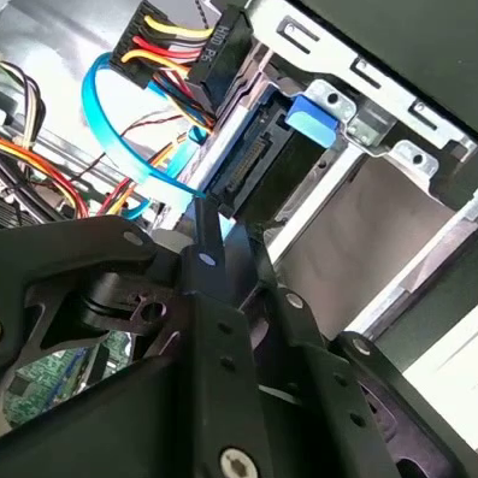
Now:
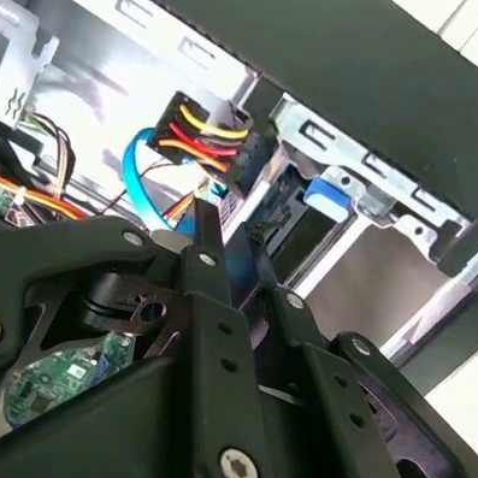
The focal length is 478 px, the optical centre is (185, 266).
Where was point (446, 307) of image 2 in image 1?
[448, 248]
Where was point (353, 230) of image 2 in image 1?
[342, 161]
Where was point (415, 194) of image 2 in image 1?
[414, 108]
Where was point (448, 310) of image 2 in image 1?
[451, 251]
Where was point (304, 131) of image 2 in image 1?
[282, 31]
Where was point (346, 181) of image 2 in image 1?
[333, 98]
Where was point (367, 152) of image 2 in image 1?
[357, 55]
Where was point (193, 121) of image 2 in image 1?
[156, 28]
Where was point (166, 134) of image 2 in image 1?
[129, 48]
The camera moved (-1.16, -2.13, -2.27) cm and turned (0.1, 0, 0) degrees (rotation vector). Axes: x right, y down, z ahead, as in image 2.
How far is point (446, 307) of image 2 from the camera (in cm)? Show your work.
Same point in image 1: (448, 248)
Lens distortion: small
With the camera's turn undone = (448, 248) rotated by (-0.1, 0, 0) degrees = (448, 249)
Shift in y = 249 − 307 = -58 px
Pixels from centre = 249 − 266 = -17 px
Depth = (focal length × move down − pixels from centre × move ahead) / shift = (478 × (-2.13) − (-17) × (-2.27)) / (-58) = (-1018.14 − 38.59) / (-58) = -1056.73 / (-58) = 18.2 cm
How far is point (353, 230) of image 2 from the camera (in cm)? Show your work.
Same point in image 1: (342, 161)
Lens distortion: small
With the camera's turn undone = (342, 161) rotated by (-0.1, 0, 0) degrees = (342, 162)
Shift in y = 162 − 230 = -68 px
Pixels from centre = 162 − 266 = -104 px
Depth = (focal length × move down − pixels from centre × move ahead) / shift = (478 × (-2.13) − (-104) × (-2.27)) / (-68) = (-1018.14 − 236.08) / (-68) = -1254.22 / (-68) = 18.4 cm
